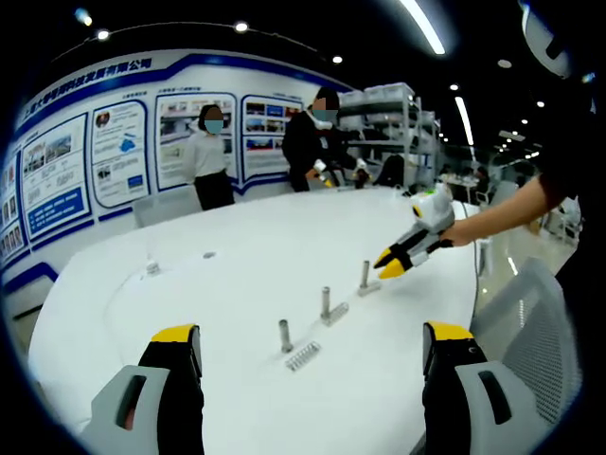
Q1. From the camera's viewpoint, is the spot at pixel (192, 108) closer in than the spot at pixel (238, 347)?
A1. no

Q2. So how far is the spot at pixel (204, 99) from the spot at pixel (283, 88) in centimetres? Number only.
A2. 111

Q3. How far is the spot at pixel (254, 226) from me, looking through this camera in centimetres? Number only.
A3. 75

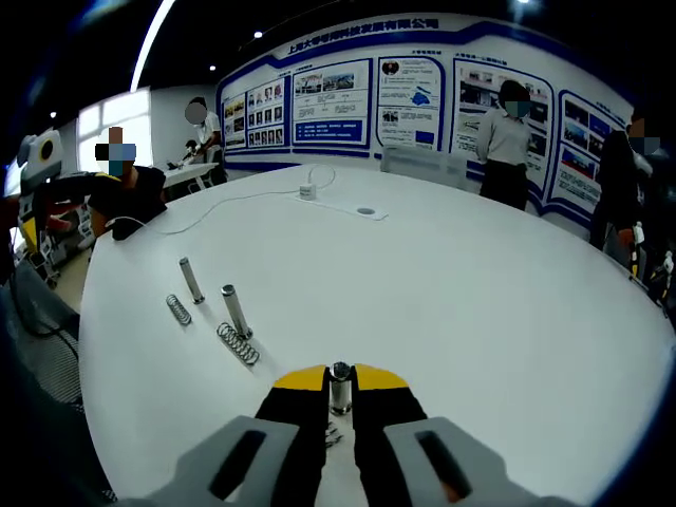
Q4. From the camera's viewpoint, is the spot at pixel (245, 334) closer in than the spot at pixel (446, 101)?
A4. yes

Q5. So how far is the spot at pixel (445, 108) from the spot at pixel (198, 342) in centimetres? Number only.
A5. 222

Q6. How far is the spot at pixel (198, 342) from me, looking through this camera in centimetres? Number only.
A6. 17

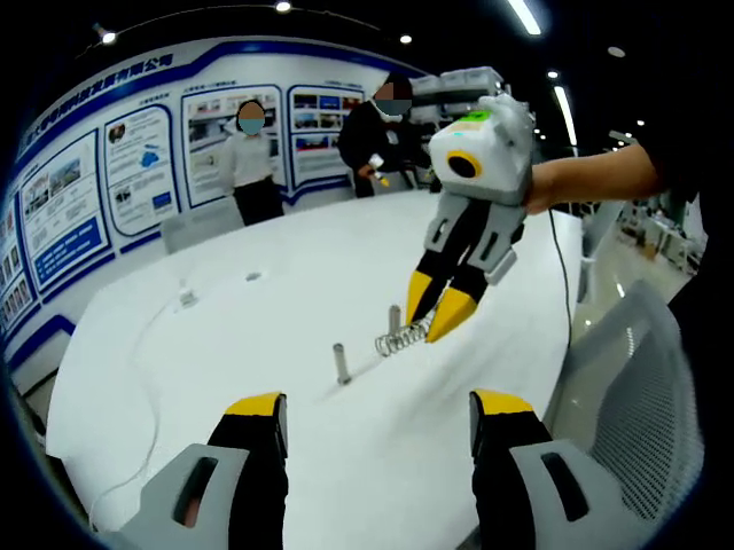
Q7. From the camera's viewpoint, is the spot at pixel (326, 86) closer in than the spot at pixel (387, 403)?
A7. no

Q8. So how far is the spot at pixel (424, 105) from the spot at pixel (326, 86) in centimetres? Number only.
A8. 136

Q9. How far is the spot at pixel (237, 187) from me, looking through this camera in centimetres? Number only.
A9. 144

